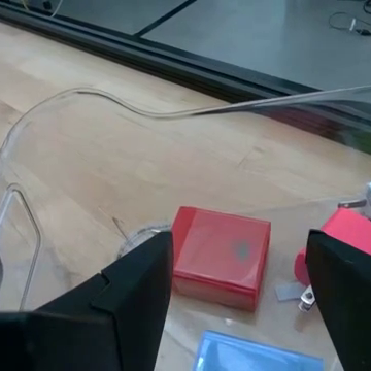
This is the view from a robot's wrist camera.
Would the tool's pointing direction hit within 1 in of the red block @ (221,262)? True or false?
False.
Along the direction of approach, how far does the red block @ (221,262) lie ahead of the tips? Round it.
0.06 m.
